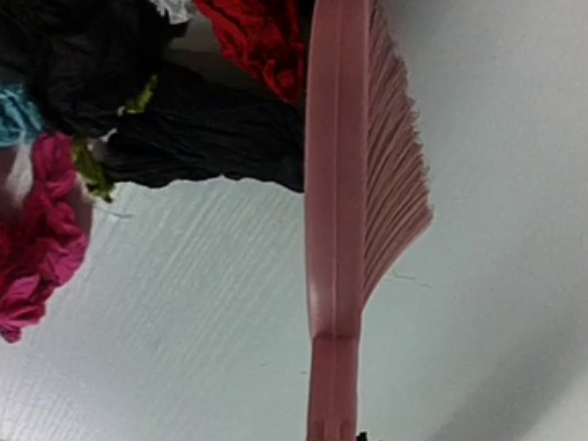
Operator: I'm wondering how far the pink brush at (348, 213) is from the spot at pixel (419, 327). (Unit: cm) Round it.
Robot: My estimate is 17 centimeters.
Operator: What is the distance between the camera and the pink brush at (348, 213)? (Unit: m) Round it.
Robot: Looks like 0.09 meters.
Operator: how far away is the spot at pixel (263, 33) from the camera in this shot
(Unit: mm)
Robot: The spot at pixel (263, 33) sits about 152 millimeters away.
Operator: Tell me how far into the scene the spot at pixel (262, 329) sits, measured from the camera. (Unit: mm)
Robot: Maybe 223 millimeters.
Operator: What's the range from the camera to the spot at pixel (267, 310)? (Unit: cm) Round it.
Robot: 22 centimeters.
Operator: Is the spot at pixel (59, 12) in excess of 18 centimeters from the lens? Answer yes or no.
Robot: No
